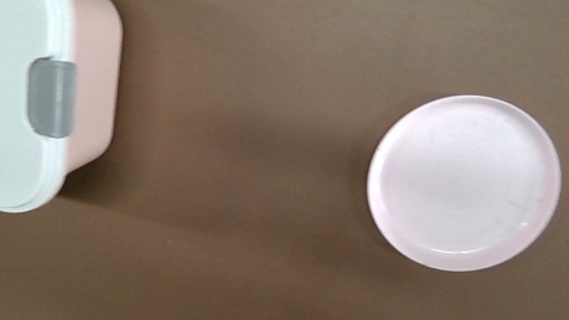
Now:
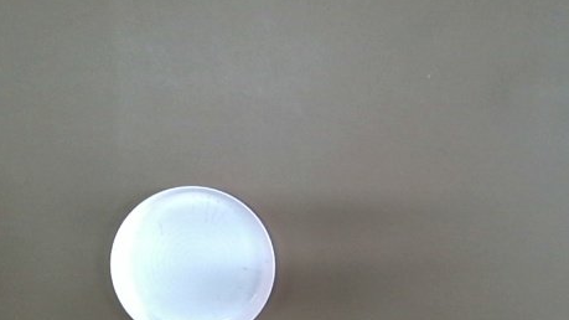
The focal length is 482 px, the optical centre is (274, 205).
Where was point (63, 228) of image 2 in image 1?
[326, 116]
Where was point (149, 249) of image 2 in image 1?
[411, 158]
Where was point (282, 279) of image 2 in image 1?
[549, 224]
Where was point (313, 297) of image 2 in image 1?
out of view
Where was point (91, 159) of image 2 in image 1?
[376, 45]
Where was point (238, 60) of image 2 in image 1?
out of view
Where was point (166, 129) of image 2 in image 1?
[472, 26]
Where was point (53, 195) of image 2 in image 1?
[325, 78]
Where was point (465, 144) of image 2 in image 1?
out of view
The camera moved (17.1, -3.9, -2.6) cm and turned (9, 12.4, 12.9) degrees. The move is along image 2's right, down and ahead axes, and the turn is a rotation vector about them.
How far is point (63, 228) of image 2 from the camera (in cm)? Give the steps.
Match in image 1: (326, 116)
Lens distortion: small
Without the rotation = (326, 116) rotated by (-9, -12.4, -12.9) degrees = (209, 195)
Disparity in x = 209 - 63 = 146 px
Pixels from centre = 209 - 274 = -65 px
Depth = (focal length * move right - pixels from centre * move ahead) / disparity = (482 * 17.1 - (-65) * (-2.6)) / 146 = (8242.2 - 169) / 146 = 8073.2 / 146 = 55.3 cm
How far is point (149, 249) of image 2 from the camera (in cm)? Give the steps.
Match in image 1: (411, 158)
Lens distortion: small
Without the rotation = (411, 158) rotated by (-9, -12.4, -12.9) degrees = (298, 217)
Disparity in x = 298 - 149 = 149 px
Pixels from centre = 298 - 274 = 24 px
Depth = (focal length * move right - pixels from centre * move ahead) / disparity = (482 * 17.1 - 24 * (-2.6)) / 149 = (8242.2 - (-62.4)) / 149 = 8304.6 / 149 = 55.7 cm
